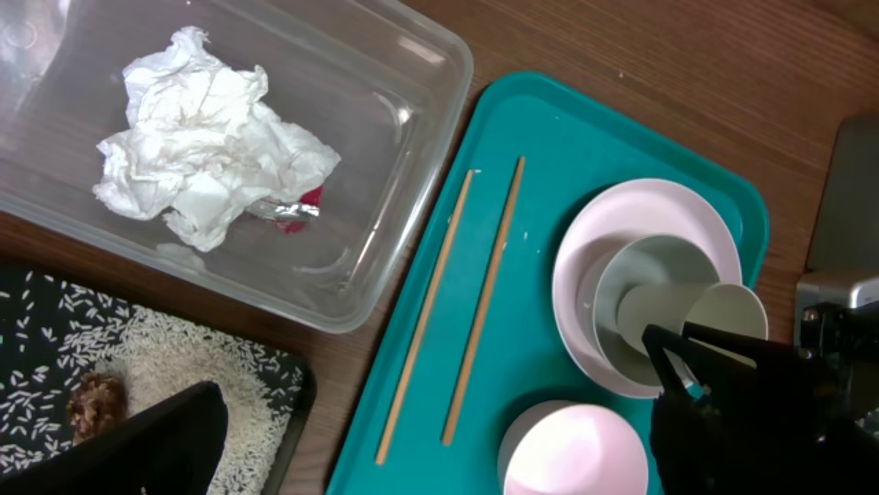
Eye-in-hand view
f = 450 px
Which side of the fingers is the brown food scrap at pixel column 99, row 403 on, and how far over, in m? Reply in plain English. The lateral move that lines the hand up with the brown food scrap at pixel column 99, row 403 is 0.222 m to the left.
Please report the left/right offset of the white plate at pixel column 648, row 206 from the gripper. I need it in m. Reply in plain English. Lining my fingers up with the white plate at pixel column 648, row 206 takes a sideways move of 0.183 m to the right.
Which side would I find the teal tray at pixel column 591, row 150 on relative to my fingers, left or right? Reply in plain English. The teal tray at pixel column 591, row 150 is positioned to the gripper's right.
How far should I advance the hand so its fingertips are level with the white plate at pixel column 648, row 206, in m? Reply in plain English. The fingertips would come level with the white plate at pixel column 648, row 206 after a forward move of 0.297 m.
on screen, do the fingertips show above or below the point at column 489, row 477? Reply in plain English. In the frame, the fingertips are above the point at column 489, row 477.
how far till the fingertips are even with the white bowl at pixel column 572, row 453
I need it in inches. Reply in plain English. The along-axis distance from the fingertips to the white bowl at pixel column 572, row 453 works out to 7.3 in.
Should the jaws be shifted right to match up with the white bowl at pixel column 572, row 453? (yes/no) yes
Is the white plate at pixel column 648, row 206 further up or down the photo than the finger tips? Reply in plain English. The white plate at pixel column 648, row 206 is further up in the photo.
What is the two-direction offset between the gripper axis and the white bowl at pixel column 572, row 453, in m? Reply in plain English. To line the gripper up with the white bowl at pixel column 572, row 453 in its own frame, it should move 0.110 m to the right and 0.243 m down.
